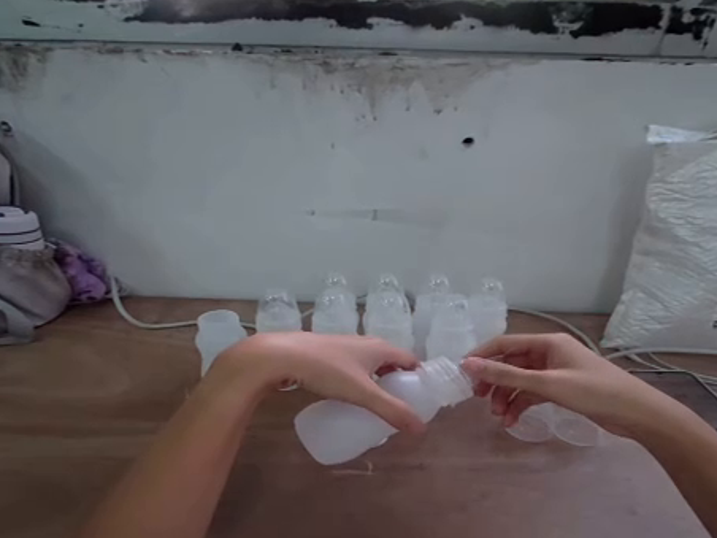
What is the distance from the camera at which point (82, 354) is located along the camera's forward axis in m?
0.588

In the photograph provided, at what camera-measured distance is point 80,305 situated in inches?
28.49

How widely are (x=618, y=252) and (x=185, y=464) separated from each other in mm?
626

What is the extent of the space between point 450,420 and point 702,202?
40.7 cm

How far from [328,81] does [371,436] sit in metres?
0.509

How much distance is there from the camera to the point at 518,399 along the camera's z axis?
1.101 ft

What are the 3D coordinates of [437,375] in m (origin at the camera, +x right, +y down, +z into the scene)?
(0.052, 0.092, 0.321)

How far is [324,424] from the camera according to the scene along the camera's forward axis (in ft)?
1.032

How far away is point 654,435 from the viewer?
0.868ft

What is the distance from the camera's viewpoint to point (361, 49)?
0.601m

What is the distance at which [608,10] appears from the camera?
0.566 meters

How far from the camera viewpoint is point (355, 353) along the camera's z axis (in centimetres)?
30.2

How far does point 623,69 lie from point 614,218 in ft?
0.743

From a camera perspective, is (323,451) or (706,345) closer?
(323,451)

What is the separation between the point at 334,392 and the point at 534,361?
144 mm

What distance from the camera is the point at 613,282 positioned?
2.271 ft

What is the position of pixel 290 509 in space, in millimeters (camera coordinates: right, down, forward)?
(-48, 229, 354)

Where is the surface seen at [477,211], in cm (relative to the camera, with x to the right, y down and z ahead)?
(15.4, -9.6, 64.6)

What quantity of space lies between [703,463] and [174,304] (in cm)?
65.5
